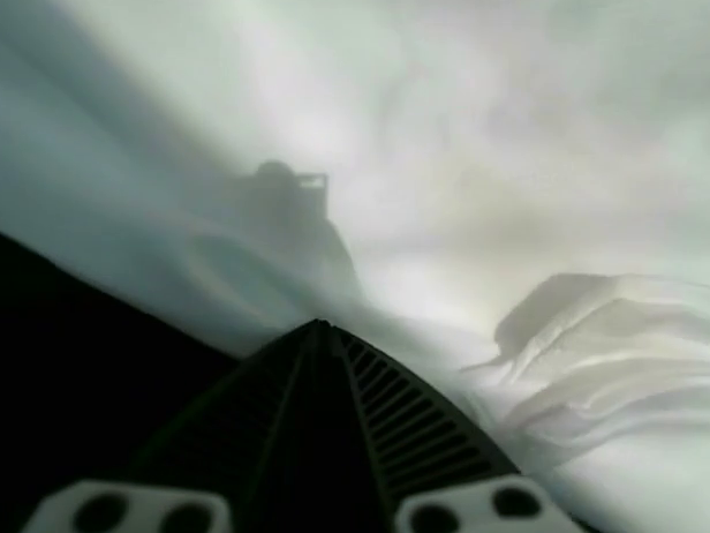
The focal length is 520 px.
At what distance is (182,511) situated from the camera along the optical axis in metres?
0.074

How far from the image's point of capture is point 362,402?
0.104 m

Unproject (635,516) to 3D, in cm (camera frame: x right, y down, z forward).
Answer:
(8.8, 7.9, 16.3)

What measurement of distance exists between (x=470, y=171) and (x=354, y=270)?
3.9cm

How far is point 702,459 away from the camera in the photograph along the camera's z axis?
15.5cm

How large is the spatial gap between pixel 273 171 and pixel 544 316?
81mm

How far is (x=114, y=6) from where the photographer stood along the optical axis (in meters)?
0.118

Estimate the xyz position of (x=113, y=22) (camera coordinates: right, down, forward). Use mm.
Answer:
(-55, -55, 119)

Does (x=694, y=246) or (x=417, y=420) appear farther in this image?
(x=694, y=246)

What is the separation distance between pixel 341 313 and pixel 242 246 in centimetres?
3.2

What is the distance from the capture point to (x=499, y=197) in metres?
0.130

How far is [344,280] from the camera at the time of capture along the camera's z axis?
5.46 inches

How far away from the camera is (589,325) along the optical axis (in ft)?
0.463

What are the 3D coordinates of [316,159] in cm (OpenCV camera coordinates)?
(-0.9, -2.6, 12.8)

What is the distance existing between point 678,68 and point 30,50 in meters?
0.150

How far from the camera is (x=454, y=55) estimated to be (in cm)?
11.8

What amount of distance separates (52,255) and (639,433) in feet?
0.560

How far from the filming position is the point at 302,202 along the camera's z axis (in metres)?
0.132

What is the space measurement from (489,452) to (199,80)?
0.333 ft
